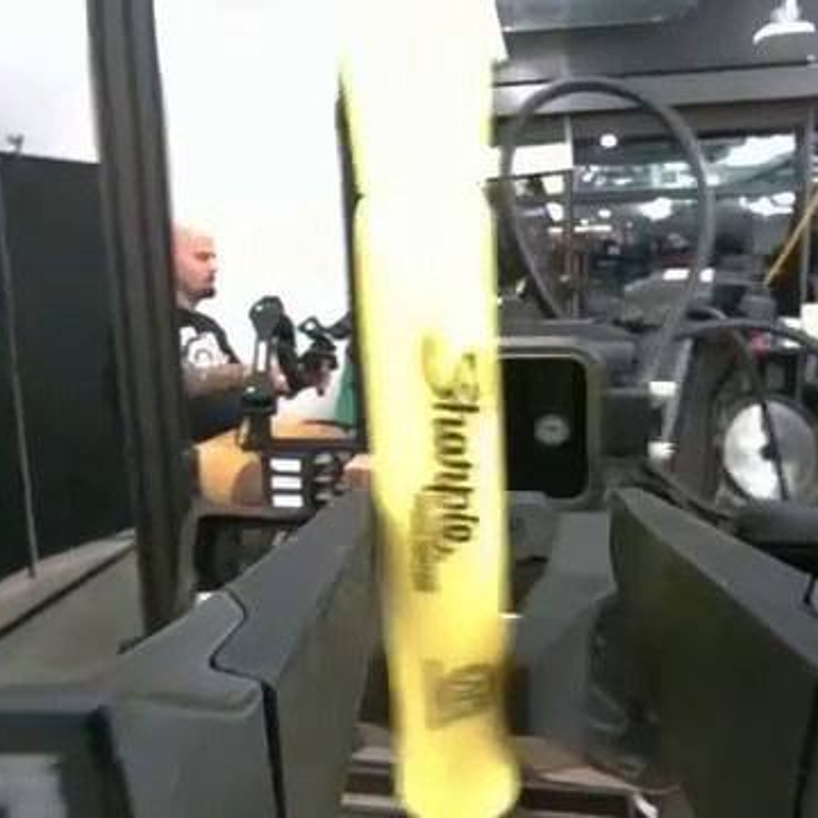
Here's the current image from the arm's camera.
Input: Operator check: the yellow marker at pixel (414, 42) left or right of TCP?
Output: That's left.
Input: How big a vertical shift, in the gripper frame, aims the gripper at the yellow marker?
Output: Just 0.065m up.
